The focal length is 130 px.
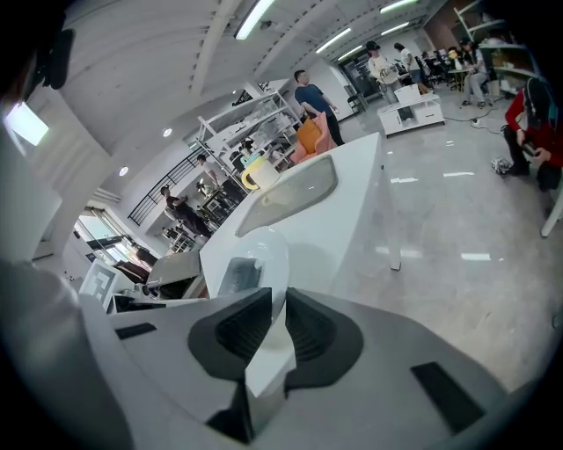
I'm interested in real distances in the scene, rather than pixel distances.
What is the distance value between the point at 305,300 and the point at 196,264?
2978 mm

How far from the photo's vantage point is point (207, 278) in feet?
1.255

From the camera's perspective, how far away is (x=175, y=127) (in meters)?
3.796

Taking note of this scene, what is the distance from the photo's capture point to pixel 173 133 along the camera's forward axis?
387.1 centimetres

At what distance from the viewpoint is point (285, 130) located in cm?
236.0

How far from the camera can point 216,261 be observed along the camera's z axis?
0.426 metres

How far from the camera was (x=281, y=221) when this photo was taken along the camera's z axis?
318 mm

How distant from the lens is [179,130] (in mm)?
3956

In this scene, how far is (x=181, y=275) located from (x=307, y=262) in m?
2.615

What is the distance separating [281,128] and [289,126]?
12.87 inches

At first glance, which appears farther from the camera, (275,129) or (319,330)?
(275,129)

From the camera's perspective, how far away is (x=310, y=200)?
275 mm

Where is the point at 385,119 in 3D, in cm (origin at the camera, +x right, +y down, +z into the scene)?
(161.0, -160.1, 141.2)

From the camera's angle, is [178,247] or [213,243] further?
[178,247]

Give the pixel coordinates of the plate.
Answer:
(270, 242)

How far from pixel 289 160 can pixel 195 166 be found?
198.39 inches

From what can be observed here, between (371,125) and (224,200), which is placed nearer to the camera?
(371,125)

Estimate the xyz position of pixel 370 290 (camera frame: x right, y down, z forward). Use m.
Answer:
(0.553, 0.418, 0.679)
